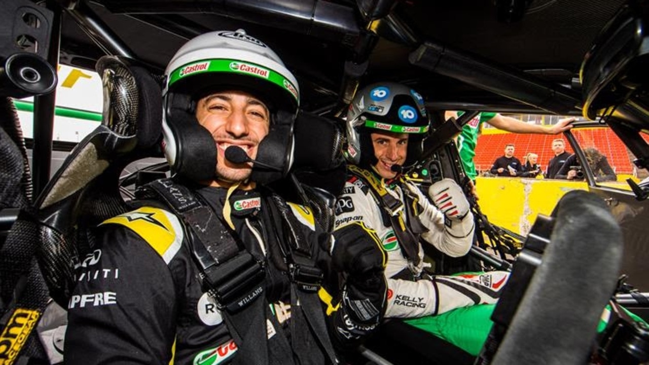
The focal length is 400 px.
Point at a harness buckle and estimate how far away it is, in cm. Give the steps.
Position in the image: (236, 282)
Endpoints: (211, 297), (263, 264)
Size in the image = sqrt((263 - 211)**2 + (297 - 264)**2) = 62 px
Actual size ~ 9.7 cm
Depth = focal length * actual size / size in the image = 400 * 9.7 / 62 = 62.6 cm
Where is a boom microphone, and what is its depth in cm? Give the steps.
Position in the image: (244, 157)
Endpoints: (225, 150), (281, 170)
Size in the image = sqrt((281 - 225)**2 + (170 - 150)**2) = 59 px
Actual size ~ 10.7 cm
Depth = focal length * actual size / size in the image = 400 * 10.7 / 59 = 72.5 cm
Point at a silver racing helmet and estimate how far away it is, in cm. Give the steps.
Position in the image: (223, 74)
Endpoints: (211, 178), (240, 29)
Size in the image = sqrt((240 - 211)**2 + (178 - 29)**2) = 152 px
Actual size ~ 28.6 cm
Depth = focal length * actual size / size in the image = 400 * 28.6 / 152 = 75.3 cm
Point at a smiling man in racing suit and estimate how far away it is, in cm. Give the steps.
Position in the image: (223, 234)
Endpoints: (208, 362), (247, 34)
Size in the image = sqrt((247 - 208)**2 + (362 - 34)**2) = 330 px
Actual size ~ 58.5 cm
Depth = focal length * actual size / size in the image = 400 * 58.5 / 330 = 70.9 cm
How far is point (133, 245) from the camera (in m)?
0.587
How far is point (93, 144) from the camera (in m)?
0.555
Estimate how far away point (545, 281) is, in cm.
29.7
